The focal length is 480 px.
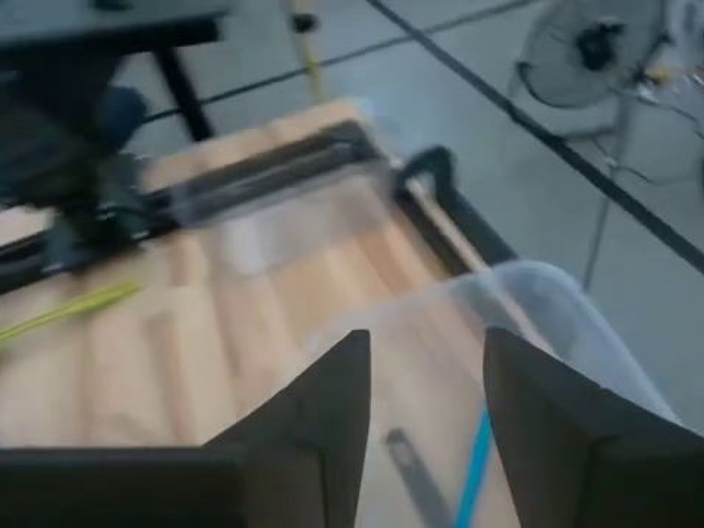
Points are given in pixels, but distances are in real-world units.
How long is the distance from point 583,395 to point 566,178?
6.332 ft

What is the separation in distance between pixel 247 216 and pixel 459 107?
72.09 inches

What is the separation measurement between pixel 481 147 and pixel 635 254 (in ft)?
2.540

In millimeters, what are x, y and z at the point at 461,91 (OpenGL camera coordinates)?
(540, 848, -2306)

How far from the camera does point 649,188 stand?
1.687 meters

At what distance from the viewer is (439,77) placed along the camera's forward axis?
2419 mm

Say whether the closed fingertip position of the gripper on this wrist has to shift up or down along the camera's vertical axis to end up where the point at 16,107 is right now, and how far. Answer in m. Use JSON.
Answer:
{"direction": "up", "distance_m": 0.180}

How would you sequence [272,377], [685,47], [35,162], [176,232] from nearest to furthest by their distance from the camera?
[272,377], [35,162], [176,232], [685,47]

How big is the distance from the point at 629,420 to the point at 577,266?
63.55 inches

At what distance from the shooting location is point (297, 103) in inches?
96.73

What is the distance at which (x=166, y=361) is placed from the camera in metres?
0.508

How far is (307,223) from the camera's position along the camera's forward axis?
0.608m

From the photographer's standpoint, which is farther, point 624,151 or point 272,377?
point 624,151

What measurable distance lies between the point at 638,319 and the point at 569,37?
108.2 cm

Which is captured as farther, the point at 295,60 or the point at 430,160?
the point at 295,60

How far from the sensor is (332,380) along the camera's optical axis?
3.01 inches

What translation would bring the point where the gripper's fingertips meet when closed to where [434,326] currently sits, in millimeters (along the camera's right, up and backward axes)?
(67, -44, -372)

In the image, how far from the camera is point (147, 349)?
521mm

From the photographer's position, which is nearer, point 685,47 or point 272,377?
point 272,377

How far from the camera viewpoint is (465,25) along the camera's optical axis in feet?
9.064

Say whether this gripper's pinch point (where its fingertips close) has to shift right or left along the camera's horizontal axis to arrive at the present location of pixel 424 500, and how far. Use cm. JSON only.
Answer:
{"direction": "right", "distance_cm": 4.0}

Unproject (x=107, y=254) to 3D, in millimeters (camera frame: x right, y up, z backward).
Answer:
(-308, 12, -621)

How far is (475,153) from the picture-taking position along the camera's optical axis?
1975 mm

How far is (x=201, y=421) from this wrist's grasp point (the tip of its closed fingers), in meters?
0.403

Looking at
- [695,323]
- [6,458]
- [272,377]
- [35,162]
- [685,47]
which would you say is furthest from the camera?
[685,47]

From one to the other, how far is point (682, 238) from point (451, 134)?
100.7 centimetres

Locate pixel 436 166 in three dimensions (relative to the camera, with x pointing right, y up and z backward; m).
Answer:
(0.109, 0.125, -0.603)
